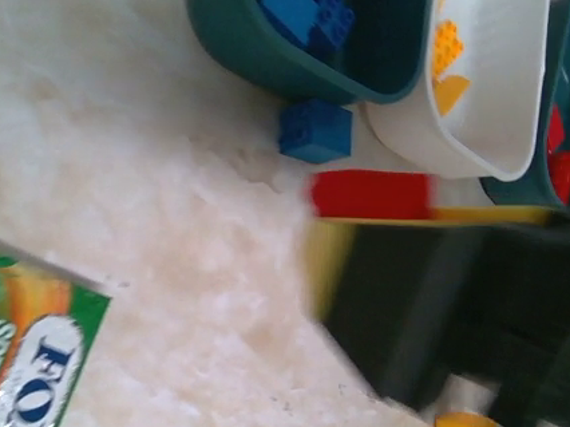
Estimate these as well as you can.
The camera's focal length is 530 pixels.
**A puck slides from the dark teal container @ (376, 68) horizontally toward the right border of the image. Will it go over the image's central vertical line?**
No

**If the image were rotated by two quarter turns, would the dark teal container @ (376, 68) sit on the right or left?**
Left

